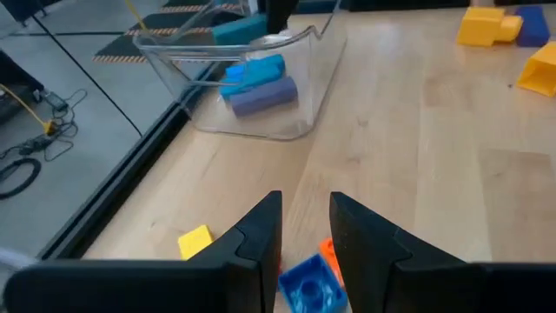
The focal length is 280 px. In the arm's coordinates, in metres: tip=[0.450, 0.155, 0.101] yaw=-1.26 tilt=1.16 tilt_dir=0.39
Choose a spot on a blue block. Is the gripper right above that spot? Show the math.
Blue block: at (306, 280)
Where the gripper would land: (322, 291)
Error right in the image ≈ -0.009 m
Error up in the image ≈ 0.007 m
Image right, in the arm's axes = (cos(yaw), sin(yaw)) = (cos(-1.26), sin(-1.26)) = (0.306, -0.952)
Image up, in the arm's axes = (-sin(yaw), cos(yaw)) = (0.952, 0.306)
Move = error right · image right + error up · image up = -0.009 · (0.306, -0.952) + 0.007 · (0.952, 0.306) = (0.004, 0.011) m
Target = tip + move = (0.450, 0.155) + (0.004, 0.011) = (0.454, 0.166) m
Distance to move = √(0.004² + 0.011²) = 0.012 m
Lined up (within 0.02 m)? 0.012 < 0.02, so yes
